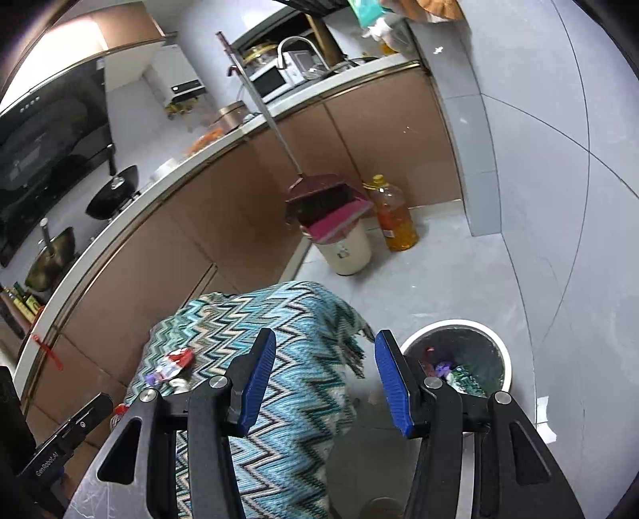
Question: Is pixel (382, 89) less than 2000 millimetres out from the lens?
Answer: Yes

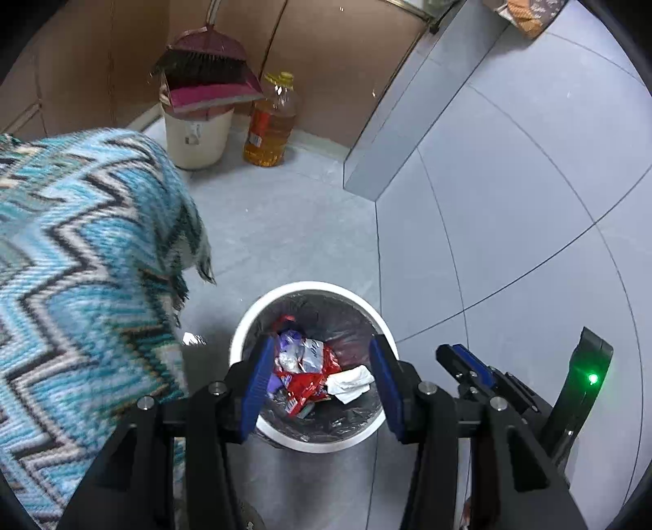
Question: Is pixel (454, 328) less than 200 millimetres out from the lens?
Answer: No

